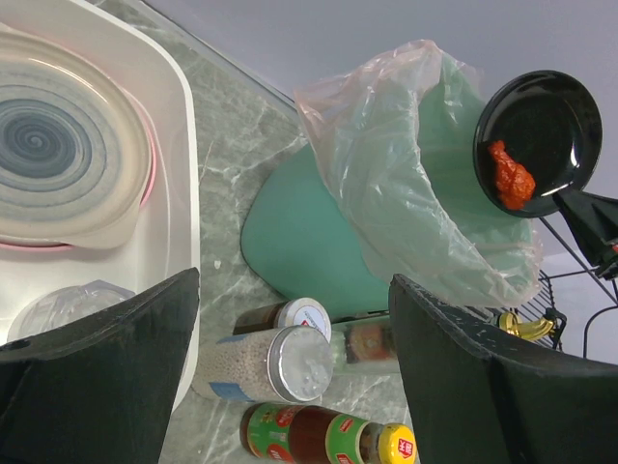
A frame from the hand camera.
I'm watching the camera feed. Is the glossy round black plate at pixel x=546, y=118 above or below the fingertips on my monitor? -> above
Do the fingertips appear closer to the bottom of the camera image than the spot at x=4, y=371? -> no
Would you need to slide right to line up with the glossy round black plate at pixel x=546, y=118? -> yes
